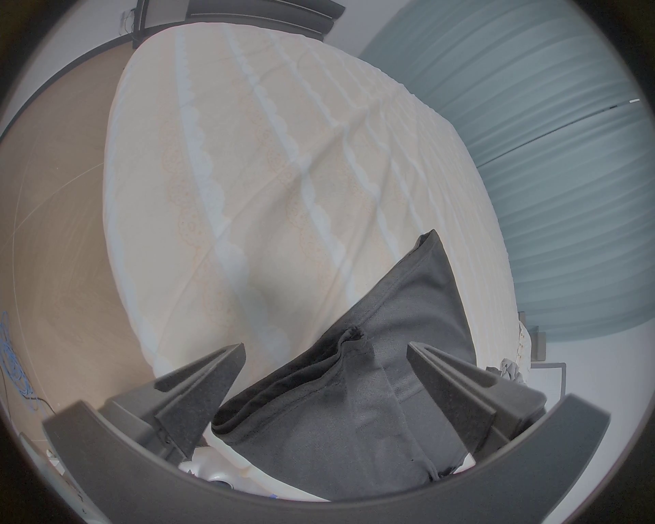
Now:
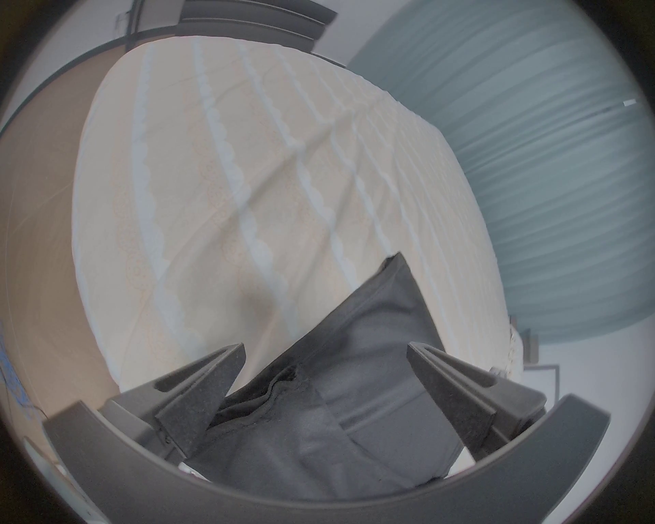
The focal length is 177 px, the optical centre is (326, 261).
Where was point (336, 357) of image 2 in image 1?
[387, 323]
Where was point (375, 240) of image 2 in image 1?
[410, 218]
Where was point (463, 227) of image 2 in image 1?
[478, 217]
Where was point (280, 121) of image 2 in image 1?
[322, 103]
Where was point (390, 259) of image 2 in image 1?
[425, 236]
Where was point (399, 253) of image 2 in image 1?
[433, 230]
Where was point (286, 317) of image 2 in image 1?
[344, 280]
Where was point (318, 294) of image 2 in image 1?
[370, 261]
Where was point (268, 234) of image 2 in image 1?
[326, 201]
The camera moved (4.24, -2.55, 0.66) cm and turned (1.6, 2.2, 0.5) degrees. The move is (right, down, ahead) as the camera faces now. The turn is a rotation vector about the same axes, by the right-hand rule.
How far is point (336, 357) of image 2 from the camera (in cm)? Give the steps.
In image 1: (387, 323)
Lens distortion: too large to triangulate
Estimated depth ≈ 14.8 cm
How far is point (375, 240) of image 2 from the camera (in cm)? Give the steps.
In image 1: (410, 218)
Lens distortion: too large to triangulate
Estimated depth ≈ 21.7 cm
